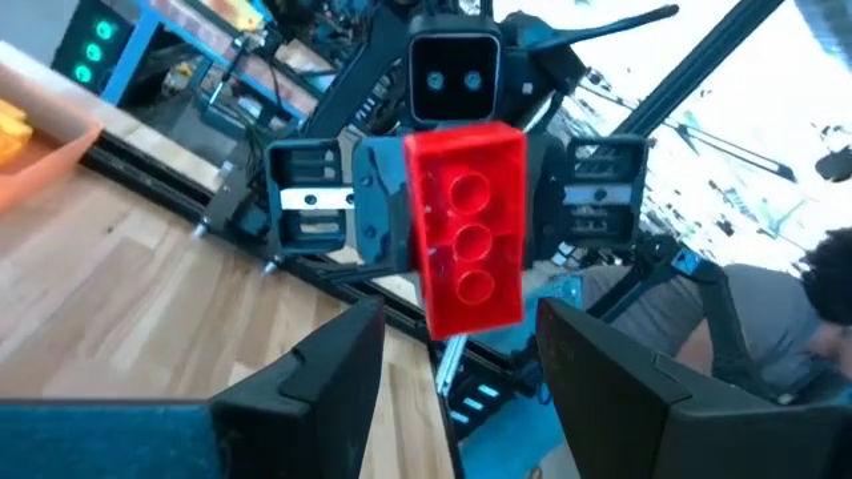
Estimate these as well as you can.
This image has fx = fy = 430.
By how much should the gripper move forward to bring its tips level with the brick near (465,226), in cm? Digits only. 1.7
